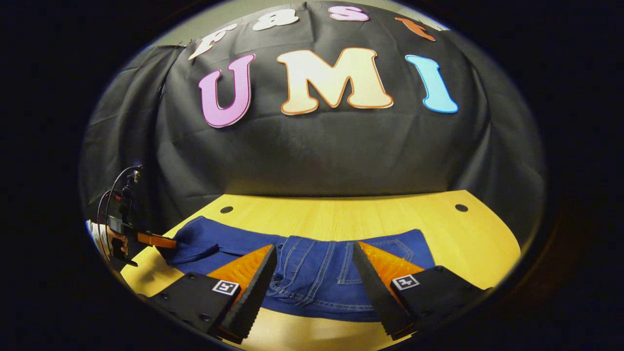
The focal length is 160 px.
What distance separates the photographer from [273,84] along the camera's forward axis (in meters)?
0.429

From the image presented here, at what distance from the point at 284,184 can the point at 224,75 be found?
0.580 metres

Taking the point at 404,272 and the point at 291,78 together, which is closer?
the point at 404,272

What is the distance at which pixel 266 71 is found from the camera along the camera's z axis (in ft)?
1.360

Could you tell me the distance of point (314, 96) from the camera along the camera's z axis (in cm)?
42.9

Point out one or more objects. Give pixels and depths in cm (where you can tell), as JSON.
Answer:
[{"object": "yellow worktop", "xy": [341, 214], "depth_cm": 46.0}, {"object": "waistband", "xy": [317, 304]}]

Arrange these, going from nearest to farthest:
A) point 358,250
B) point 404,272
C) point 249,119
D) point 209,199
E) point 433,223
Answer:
point 404,272, point 358,250, point 433,223, point 249,119, point 209,199

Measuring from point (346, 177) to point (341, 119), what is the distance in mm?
220

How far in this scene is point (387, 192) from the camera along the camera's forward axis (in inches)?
20.67

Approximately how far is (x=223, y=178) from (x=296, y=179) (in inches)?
13.16

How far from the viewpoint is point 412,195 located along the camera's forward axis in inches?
19.75

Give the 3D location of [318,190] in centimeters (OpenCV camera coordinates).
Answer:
(2.0, 4.8, 56.6)

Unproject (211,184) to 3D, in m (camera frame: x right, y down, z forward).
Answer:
(-0.479, 0.028, 0.628)

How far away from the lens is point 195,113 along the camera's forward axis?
48.6 centimetres

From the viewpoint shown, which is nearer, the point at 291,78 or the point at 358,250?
the point at 358,250

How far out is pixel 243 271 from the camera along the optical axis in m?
0.088

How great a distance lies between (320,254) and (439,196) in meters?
0.525

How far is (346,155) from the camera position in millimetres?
489
